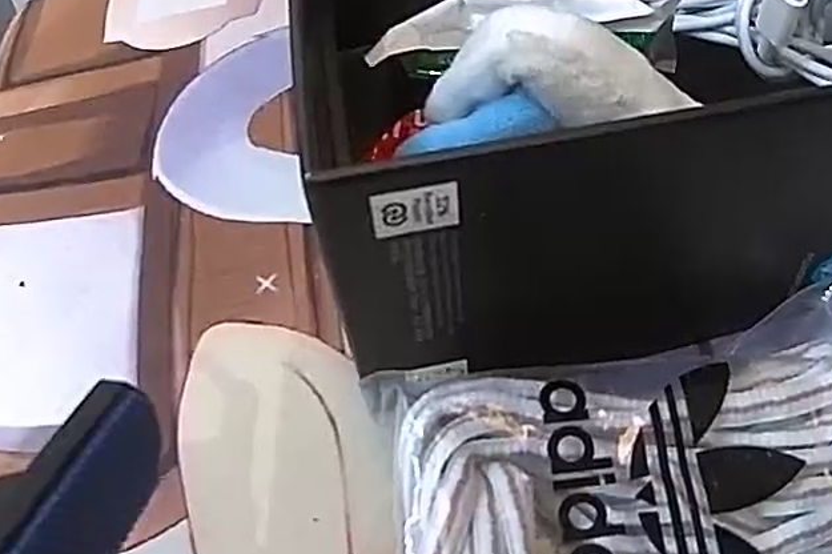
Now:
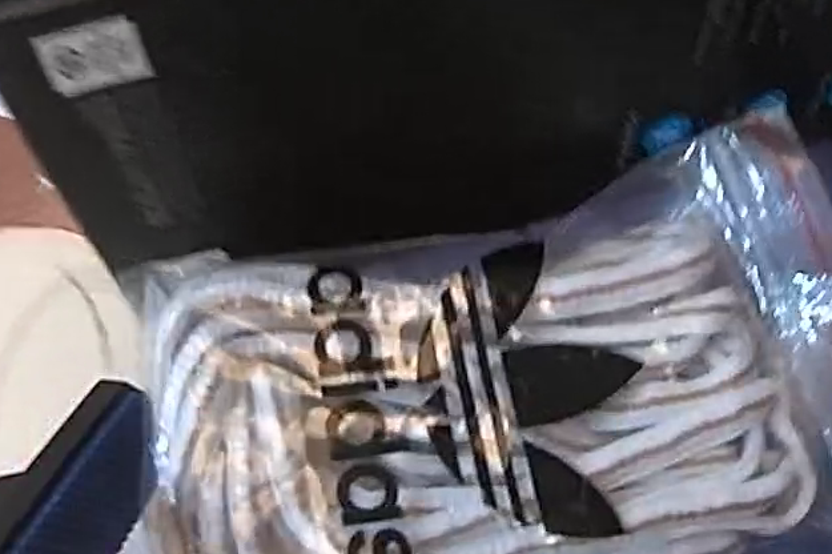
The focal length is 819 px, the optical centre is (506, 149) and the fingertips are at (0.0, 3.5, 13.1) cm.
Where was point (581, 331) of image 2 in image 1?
[757, 437]
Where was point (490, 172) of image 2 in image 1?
[687, 299]
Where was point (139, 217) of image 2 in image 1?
[410, 335]
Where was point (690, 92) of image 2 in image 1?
out of view
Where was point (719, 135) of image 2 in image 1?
out of view
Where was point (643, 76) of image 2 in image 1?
[822, 225]
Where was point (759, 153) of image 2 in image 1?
out of view
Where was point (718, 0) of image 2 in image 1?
out of view
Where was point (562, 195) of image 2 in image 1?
[737, 318]
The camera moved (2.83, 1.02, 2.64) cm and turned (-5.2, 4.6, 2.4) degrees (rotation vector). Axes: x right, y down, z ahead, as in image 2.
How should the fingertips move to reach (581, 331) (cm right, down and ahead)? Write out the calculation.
Match in image 1: (757, 437)
Lens distortion: too large to triangulate
Depth by eye: about 11.3 cm
Right of the camera = (x - centre x) * depth / focal length = (581 - 506) * 11.3 / 819 = 1.0 cm
Down from the camera = (y - centre y) * depth / focal length = (331 - 149) * 11.3 / 819 = 2.5 cm
Offset = (right, down, depth) - fingertips = (1.0, 2.5, 11.3) - (0.0, 3.5, 13.1) = (1.0, -1.0, -1.8) cm
Would closing now pinch that exact spot? maybe
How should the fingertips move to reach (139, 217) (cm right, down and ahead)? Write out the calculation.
Match in image 1: (410, 335)
Lens distortion: too large to triangulate
Depth by eye: about 11.6 cm
Right of the camera: about -5.6 cm
Down from the camera: about 1.0 cm
Offset = (right, down, depth) - fingertips = (-5.6, 1.0, 11.6) - (0.0, 3.5, 13.1) = (-5.6, -2.5, -1.5) cm
Would closing now pinch that exact spot? no
